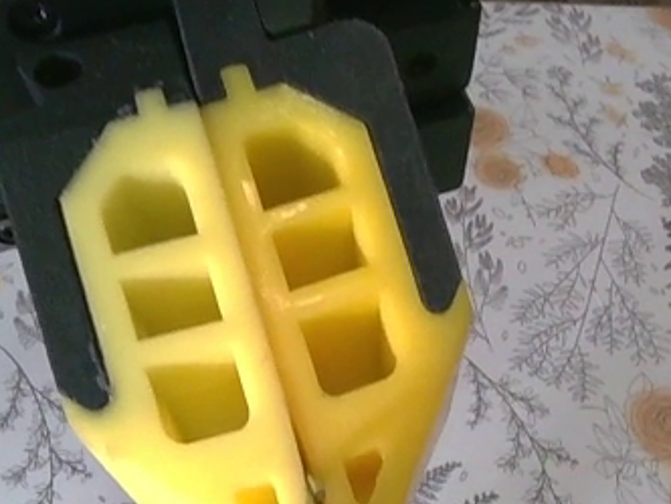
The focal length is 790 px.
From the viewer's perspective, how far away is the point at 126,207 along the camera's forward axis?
0.332ft

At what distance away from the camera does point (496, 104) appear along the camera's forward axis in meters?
0.504

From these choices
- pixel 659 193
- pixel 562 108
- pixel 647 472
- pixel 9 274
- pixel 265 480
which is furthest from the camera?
pixel 562 108

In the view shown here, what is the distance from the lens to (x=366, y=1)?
0.138 meters

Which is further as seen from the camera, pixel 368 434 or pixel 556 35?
pixel 556 35

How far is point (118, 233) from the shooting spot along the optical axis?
100 millimetres

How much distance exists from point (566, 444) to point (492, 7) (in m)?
0.359

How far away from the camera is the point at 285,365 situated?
95 millimetres

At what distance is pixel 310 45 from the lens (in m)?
0.106

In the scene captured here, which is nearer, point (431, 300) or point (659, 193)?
point (431, 300)

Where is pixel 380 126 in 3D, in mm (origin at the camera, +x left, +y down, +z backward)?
(-6, -16, -104)

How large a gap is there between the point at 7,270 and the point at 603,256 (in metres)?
0.302

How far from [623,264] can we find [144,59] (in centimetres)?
35.4

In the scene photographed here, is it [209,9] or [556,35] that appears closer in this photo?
[209,9]

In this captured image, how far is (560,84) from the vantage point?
52.5 centimetres

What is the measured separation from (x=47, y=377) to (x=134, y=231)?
0.264 metres

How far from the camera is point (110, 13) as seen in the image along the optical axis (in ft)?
0.361

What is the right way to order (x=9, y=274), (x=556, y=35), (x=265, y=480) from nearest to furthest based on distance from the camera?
(x=265, y=480) → (x=9, y=274) → (x=556, y=35)

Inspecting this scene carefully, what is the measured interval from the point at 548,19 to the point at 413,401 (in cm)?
53.7

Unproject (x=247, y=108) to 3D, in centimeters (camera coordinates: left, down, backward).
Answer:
(1.1, -1.8, -10.3)

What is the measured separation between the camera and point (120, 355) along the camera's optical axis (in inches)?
3.65

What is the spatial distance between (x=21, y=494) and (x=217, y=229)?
0.252 metres

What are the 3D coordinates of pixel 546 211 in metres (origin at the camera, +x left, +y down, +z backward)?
(-0.116, -0.022, -0.439)
